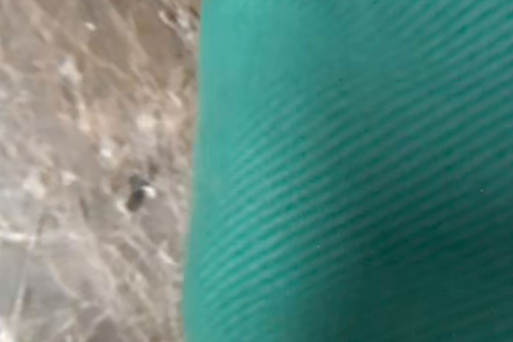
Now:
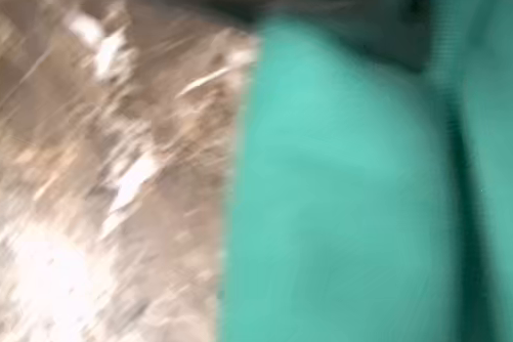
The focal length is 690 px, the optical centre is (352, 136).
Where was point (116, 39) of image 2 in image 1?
out of view
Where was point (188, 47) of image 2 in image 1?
out of view
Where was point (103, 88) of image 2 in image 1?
out of view
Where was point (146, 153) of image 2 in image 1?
out of view
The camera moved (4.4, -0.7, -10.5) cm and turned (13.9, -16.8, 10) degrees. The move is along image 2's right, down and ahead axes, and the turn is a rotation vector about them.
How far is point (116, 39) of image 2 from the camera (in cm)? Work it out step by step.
Same point in image 1: out of view, so can't triangulate
Depth by eye ≈ 24.2 cm
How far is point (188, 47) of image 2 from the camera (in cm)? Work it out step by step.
Same point in image 1: out of view, so can't triangulate
Depth by eye ≈ 24.0 cm
